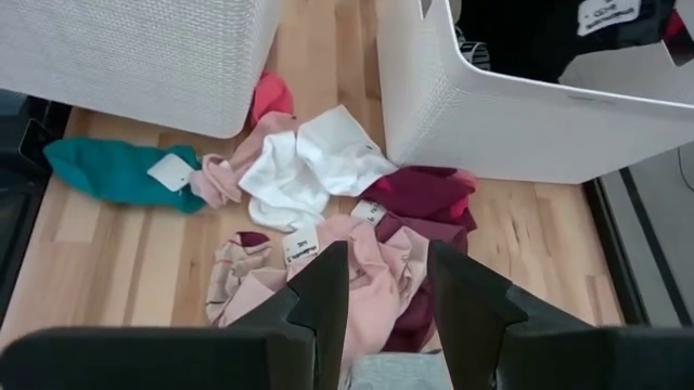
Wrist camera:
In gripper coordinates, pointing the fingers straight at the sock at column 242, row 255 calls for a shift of 5.0 in to the left and 5.2 in down.
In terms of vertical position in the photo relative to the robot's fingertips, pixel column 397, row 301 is further down.
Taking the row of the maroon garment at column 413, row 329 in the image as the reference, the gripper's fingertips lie above it.
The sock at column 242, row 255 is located 11.6 in from the end effector's fingertips.
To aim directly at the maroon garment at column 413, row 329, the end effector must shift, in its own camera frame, down.
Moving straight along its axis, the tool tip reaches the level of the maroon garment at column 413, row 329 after 8.1 in.
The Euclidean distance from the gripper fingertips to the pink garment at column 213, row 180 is 11.9 in.
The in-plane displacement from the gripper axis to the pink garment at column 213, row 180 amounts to 6.1 in to the left and 2.2 in down.
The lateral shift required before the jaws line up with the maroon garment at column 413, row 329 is 2.2 in to the right.
